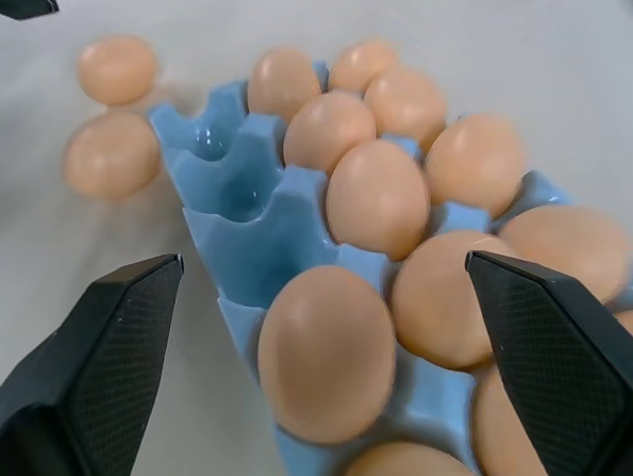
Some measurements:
- I'd like to know which is nearer the camera: point 556,439 or the egg at 326,350.
a) point 556,439
b) the egg at 326,350
- a
- Which one is closer up, point 585,359 or point 340,397?
a) point 340,397
b) point 585,359
- b
- Give the range difference of point 431,207 relative to point 357,389.
a) 0.10 metres
b) 0.05 metres
- b
- Estimate the camera's range to point 256,310.
a) 0.28 metres
b) 0.14 metres
c) 0.20 metres
- b
